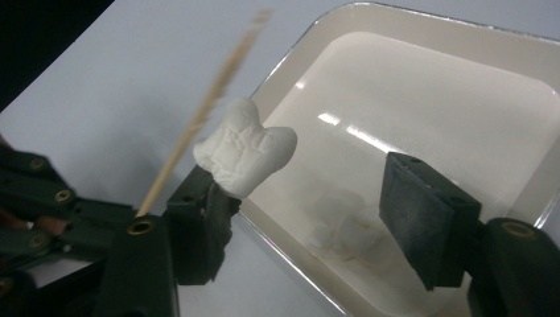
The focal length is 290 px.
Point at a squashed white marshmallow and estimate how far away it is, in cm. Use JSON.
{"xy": [246, 151], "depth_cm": 8.2}
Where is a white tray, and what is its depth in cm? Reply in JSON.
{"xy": [423, 85], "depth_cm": 16.1}
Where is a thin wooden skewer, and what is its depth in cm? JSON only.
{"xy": [238, 56], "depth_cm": 23.4}
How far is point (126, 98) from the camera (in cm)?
27.0
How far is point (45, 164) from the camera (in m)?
0.14
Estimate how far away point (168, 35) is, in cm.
29.1
